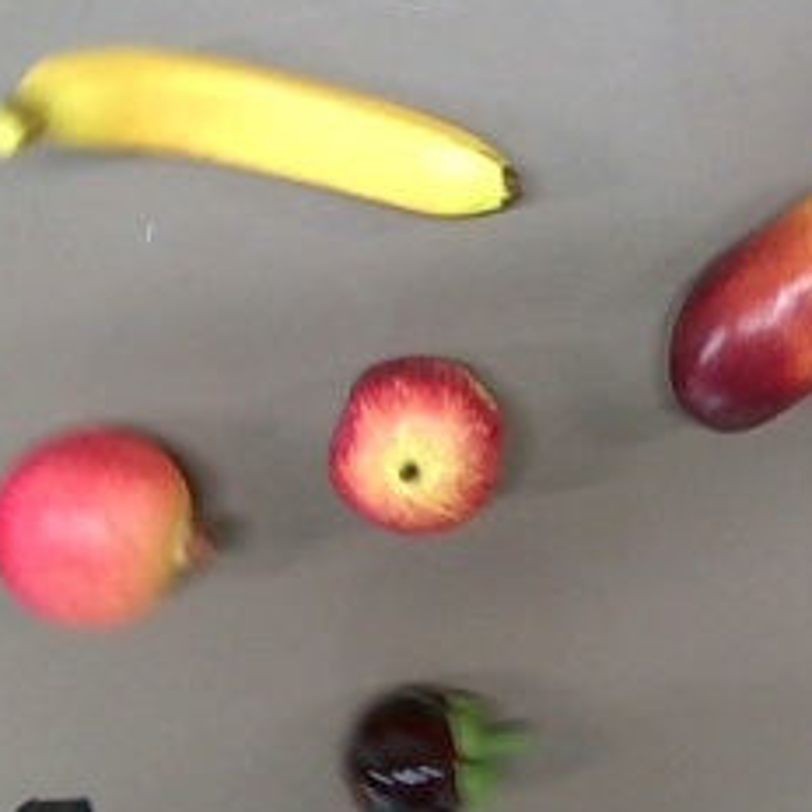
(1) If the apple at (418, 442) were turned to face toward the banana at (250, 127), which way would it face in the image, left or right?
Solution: Left.
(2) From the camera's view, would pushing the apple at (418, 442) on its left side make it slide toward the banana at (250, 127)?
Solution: No.
